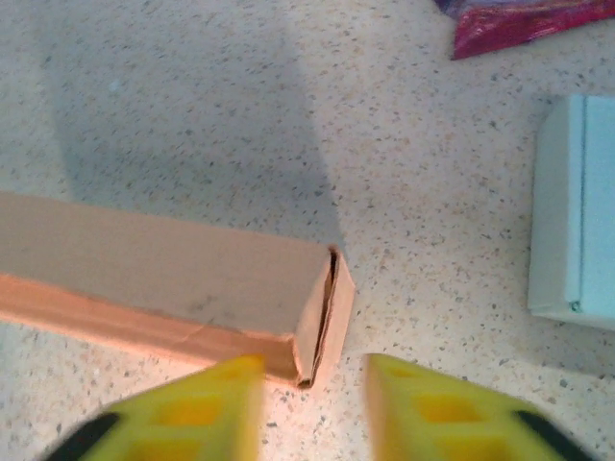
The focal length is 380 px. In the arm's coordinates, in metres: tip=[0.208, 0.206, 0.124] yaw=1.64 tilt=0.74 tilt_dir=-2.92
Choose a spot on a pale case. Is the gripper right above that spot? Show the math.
Pale case: at (576, 206)
Going straight down, the gripper lands at: (343, 356)
Error right in the image: about 0.106 m
Error up in the image: about 0.063 m
Image right, in the arm's axes = (cos(yaw), sin(yaw)) = (cos(1.64), sin(1.64)) = (-0.069, 0.998)
Image up, in the arm's axes = (-sin(yaw), cos(yaw)) = (-0.998, -0.069)
Move = error right * image right + error up * image up = 0.106 * (-0.069, 0.998) + 0.063 * (-0.998, -0.069) = (-0.070, 0.101) m
New position = tip + move = (0.208, 0.206) + (-0.070, 0.101) = (0.138, 0.307) m
Length of the move = sqrt((-0.070)^2 + 0.101^2) = 0.123 m
Lined up (within 0.02 m)? 0.123 >= 0.02, so no
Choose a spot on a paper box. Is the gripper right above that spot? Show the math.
Paper box: at (162, 260)
Going straight down, the gripper lands at: (343, 356)
Error right in the image: about -0.049 m
Error up in the image: about 0.032 m
Image right, in the arm's axes = (cos(yaw), sin(yaw)) = (cos(1.64), sin(1.64)) = (-0.069, 0.998)
Image up, in the arm's axes = (-sin(yaw), cos(yaw)) = (-0.998, -0.069)
Move = error right * image right + error up * image up = -0.049 * (-0.069, 0.998) + 0.032 * (-0.998, -0.069) = (-0.029, -0.051) m
New position = tip + move = (0.208, 0.206) + (-0.029, -0.051) = (0.179, 0.155) m
Length of the move = sqrt((-0.029)^2 + (-0.051)^2) = 0.059 m
Lined up (within 0.02 m)? 0.059 >= 0.02, so no
